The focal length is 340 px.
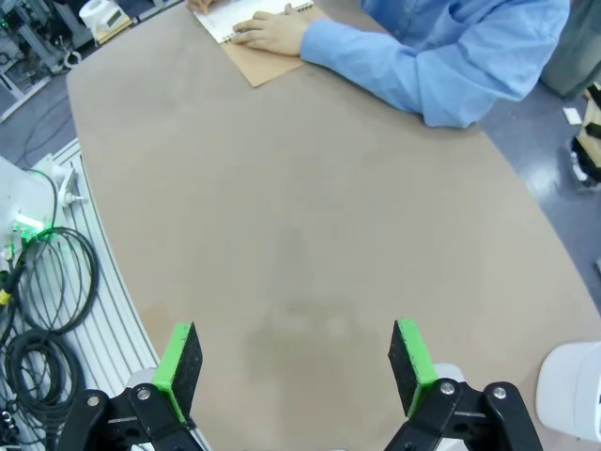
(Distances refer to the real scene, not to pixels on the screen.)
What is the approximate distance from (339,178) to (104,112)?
1.447ft

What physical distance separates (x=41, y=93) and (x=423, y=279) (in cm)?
258.1

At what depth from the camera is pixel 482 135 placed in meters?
0.485

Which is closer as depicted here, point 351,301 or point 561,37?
point 351,301

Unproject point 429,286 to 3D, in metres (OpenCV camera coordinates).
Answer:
(0.170, 0.069, 0.424)

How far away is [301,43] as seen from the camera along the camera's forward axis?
1.647ft

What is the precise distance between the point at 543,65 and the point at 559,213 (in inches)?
53.06

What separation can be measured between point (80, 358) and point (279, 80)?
0.640 meters

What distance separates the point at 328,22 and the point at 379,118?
0.633 feet

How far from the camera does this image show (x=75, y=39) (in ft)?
5.329

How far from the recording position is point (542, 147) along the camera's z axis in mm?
1458

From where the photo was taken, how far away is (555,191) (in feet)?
4.564

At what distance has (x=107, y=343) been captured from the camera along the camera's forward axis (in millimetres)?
553

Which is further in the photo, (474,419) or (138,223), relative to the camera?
(138,223)

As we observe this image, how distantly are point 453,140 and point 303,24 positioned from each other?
315mm

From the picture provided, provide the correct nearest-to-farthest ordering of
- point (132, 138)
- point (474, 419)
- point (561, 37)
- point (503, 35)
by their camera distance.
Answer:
point (474, 419), point (503, 35), point (132, 138), point (561, 37)

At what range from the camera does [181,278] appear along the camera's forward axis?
0.439 metres

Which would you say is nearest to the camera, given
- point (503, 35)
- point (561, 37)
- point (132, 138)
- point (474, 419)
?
point (474, 419)

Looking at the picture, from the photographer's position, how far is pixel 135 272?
443mm

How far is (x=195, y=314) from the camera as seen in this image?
0.425 metres

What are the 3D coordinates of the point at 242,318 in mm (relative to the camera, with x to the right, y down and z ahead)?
(-73, 107, 422)

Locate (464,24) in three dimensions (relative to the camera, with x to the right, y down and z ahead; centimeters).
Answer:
(26.4, -33.7, 43.2)

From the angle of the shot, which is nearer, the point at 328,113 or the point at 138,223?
the point at 138,223
